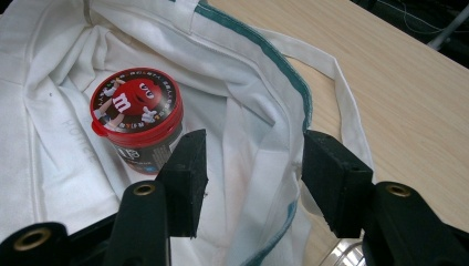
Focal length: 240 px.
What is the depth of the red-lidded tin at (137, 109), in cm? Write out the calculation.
Actual span ≈ 6.9 cm
Edges: (107, 79), (171, 143)
Span in the image = √((171 - 107)² + (143 - 79)²) = 91 px
Distance = focal length × actual span / span in the image = 240 × 6.9 / 91 = 18.2 cm
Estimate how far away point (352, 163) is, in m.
0.07
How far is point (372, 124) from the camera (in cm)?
27.5
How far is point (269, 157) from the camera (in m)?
0.17
